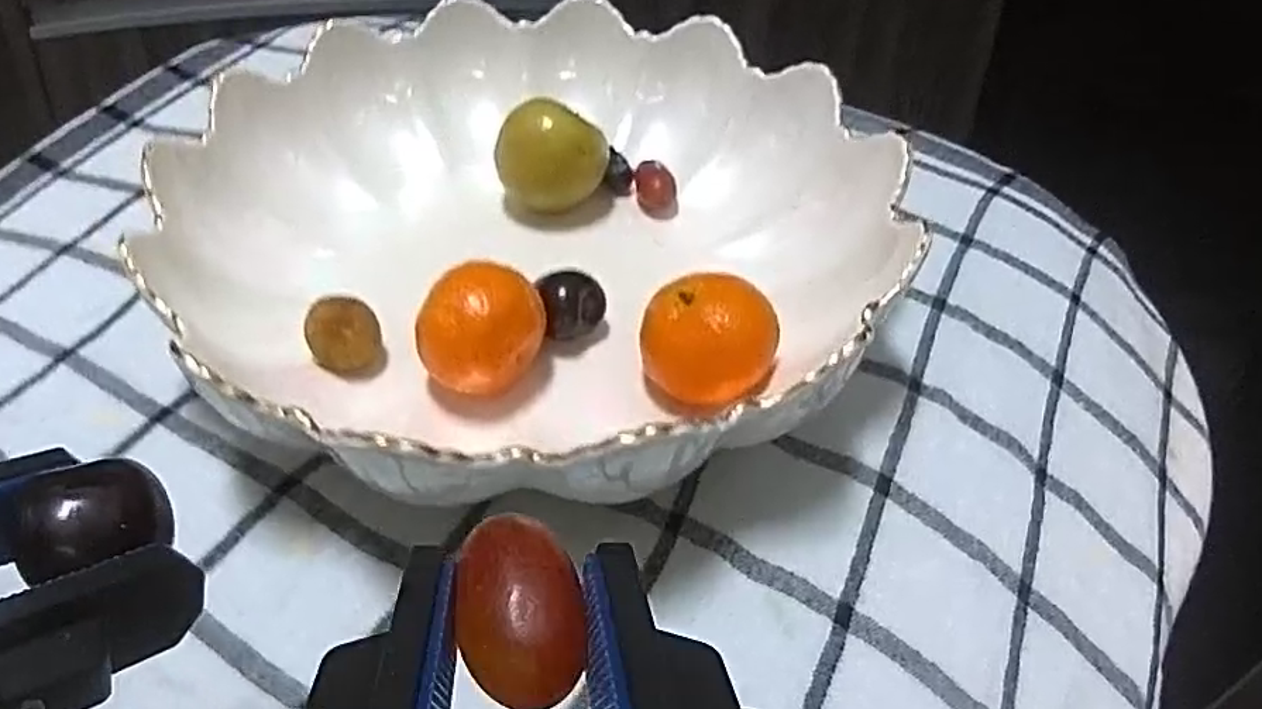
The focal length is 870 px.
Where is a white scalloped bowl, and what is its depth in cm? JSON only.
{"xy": [351, 175], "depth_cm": 38.1}
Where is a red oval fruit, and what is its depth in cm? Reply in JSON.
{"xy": [516, 613], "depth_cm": 11.1}
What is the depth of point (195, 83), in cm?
48.1
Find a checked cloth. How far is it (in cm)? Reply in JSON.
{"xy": [946, 575], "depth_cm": 23.7}
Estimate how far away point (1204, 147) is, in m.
0.424
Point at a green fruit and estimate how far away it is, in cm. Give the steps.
Pixel: (547, 150)
Edges: (500, 128), (594, 191)
Size in pixels = √((594 - 500)² + (191 - 128)²) = 113 px
Physical size ≈ 4.6 cm
Distance = focal length · physical size / size in pixels = 870 · 4.6 / 113 = 35.4 cm
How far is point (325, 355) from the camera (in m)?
0.293
